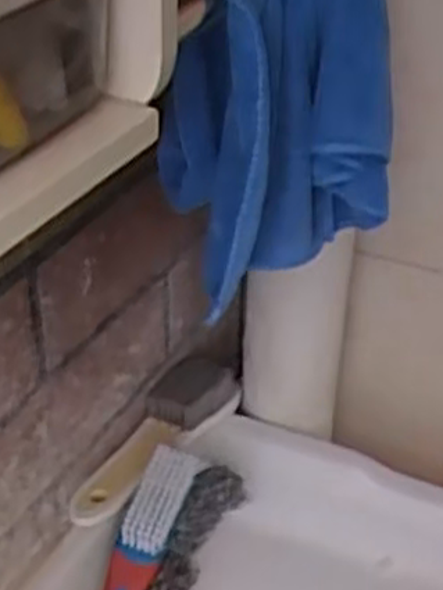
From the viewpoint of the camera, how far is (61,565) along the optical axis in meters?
0.61

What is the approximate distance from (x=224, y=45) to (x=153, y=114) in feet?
0.30

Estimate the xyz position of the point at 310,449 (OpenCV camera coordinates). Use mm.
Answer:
(66, 114, 707)

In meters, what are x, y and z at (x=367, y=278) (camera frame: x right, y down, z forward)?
(0.116, -0.013, 0.771)

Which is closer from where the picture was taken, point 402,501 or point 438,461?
point 402,501

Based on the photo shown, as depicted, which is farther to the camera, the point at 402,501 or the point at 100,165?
the point at 402,501

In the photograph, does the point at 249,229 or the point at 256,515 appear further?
the point at 256,515

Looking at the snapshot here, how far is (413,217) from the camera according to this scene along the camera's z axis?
0.74 metres

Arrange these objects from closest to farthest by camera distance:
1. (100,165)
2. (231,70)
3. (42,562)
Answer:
(100,165) → (231,70) → (42,562)

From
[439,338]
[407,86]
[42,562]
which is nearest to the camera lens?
[42,562]

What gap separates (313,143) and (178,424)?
0.27 metres

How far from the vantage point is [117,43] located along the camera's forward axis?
37.4 cm

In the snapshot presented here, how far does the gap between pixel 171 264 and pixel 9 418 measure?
0.19 metres

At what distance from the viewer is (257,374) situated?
28.74 inches

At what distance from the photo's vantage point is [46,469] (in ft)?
1.96

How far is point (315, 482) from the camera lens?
693mm

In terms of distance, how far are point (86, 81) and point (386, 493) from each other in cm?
41.5

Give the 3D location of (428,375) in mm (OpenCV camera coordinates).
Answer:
(171, 66, 786)

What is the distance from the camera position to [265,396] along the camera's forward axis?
2.393 ft

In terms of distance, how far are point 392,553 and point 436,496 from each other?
2.10 inches

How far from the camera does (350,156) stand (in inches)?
20.08

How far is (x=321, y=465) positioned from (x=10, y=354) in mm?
264

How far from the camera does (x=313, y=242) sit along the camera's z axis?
21.94 inches
